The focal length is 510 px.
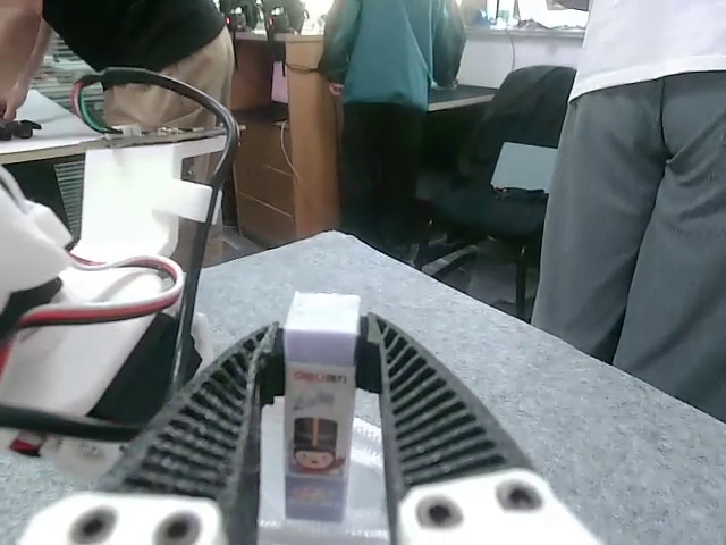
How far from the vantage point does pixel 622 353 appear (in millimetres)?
778

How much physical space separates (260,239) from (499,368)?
5.429ft

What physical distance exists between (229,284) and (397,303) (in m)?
0.209

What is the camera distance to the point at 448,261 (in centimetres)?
176.1

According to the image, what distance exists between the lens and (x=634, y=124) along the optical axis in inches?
25.36

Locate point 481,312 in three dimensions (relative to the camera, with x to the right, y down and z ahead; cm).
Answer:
(14.4, 5.5, 59.6)

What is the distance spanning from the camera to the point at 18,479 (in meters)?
0.378

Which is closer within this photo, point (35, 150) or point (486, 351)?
point (486, 351)

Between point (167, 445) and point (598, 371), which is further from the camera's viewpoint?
point (598, 371)

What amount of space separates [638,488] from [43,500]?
42.7cm

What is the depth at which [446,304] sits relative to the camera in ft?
1.998

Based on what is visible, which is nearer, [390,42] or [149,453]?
[149,453]

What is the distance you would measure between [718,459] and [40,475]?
52.8 centimetres

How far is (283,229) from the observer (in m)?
1.905

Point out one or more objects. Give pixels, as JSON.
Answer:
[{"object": "eraser", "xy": [320, 392]}]

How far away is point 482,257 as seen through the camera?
1.785 metres

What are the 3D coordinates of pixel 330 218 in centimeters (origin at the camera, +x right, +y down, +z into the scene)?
(-9.5, -16.9, 187.1)

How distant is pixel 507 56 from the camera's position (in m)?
1.940
